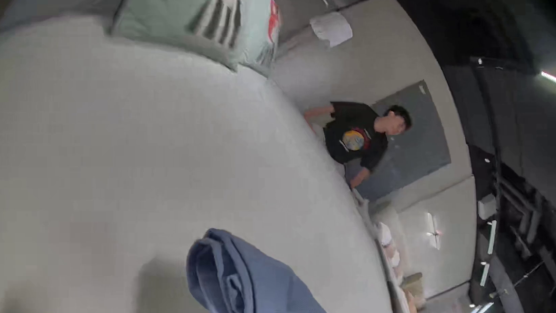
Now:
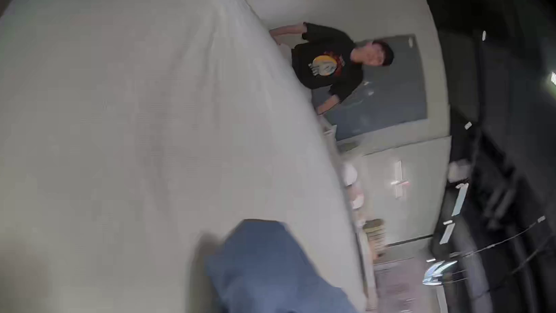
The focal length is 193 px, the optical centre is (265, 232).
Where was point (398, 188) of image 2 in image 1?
[432, 238]
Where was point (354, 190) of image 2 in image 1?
[390, 249]
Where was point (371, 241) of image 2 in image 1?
[410, 297]
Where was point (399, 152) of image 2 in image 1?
[430, 203]
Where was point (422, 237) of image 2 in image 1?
[460, 284]
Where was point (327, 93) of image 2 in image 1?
[358, 166]
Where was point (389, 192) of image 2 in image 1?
[425, 245]
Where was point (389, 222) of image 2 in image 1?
[427, 274]
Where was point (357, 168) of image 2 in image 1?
[390, 227]
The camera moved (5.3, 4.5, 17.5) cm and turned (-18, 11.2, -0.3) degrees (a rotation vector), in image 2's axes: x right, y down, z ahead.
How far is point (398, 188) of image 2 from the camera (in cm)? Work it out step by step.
Same point in image 1: (432, 238)
Lens distortion: too large to triangulate
Depth ≈ 336.1 cm
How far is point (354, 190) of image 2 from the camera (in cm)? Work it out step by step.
Same point in image 1: (390, 249)
Lens distortion: too large to triangulate
Depth ≈ 290.9 cm
